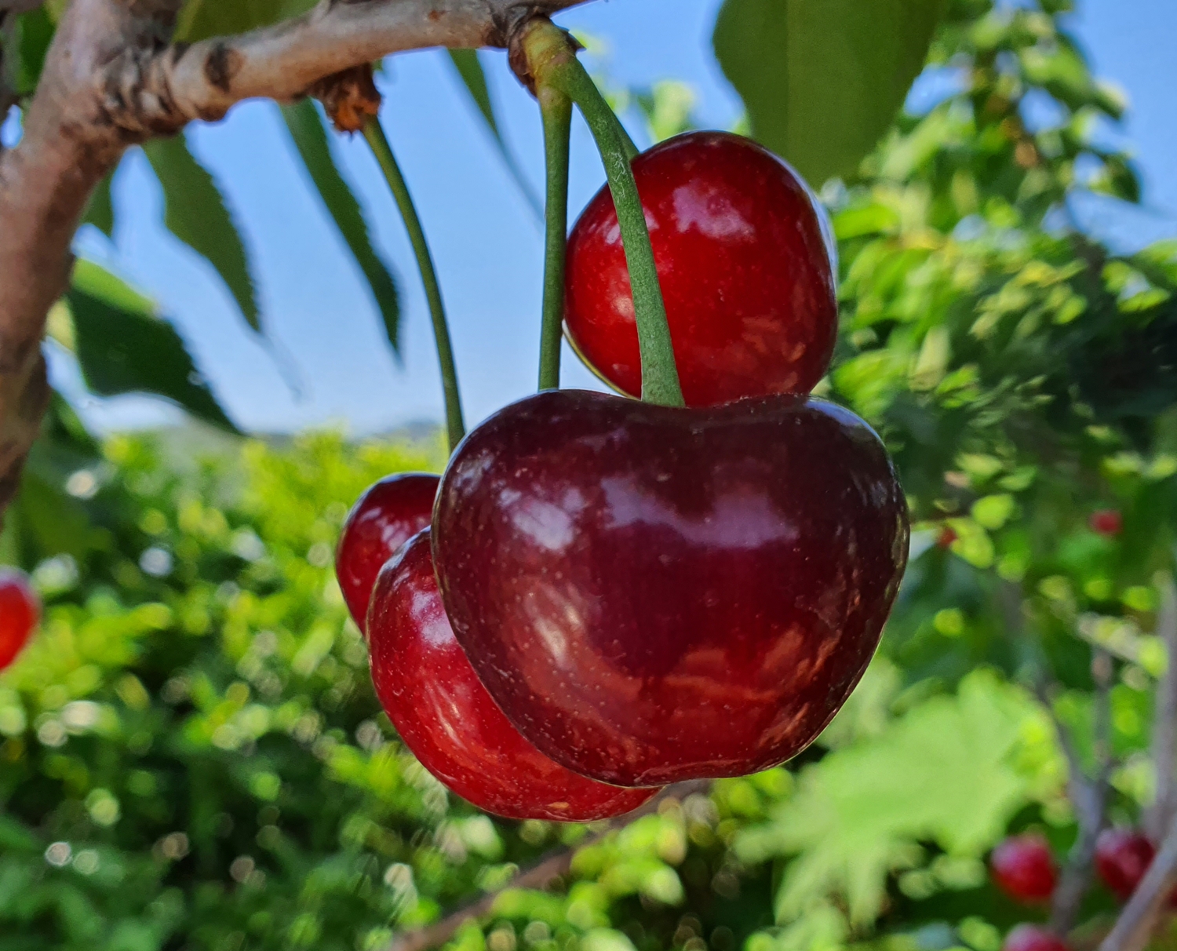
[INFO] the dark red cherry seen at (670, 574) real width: 2.7 cm
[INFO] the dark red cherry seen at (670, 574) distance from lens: 7.8 cm
